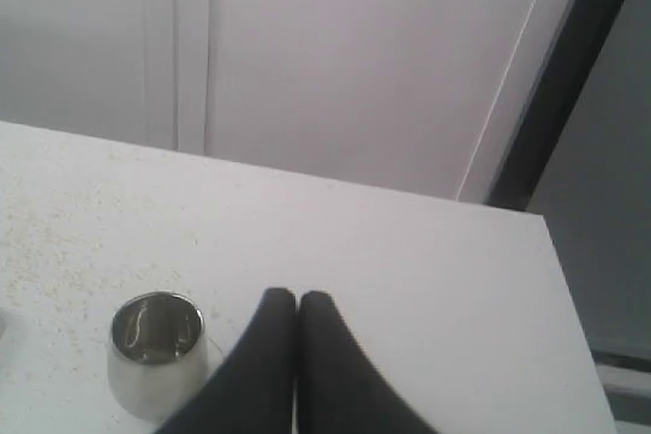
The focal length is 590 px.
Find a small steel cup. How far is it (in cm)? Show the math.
Position in the image: (156, 362)
Edges: (108, 356), (205, 356)
Span in pixels = 205 − 108 = 97 px
Actual span ≈ 7.5 cm
Distance from the camera = focal length × actual span ÷ span in pixels = 590 × 7.5 ÷ 97 = 45.6 cm
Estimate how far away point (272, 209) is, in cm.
70.7
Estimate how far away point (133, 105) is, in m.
1.115
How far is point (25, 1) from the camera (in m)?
1.032
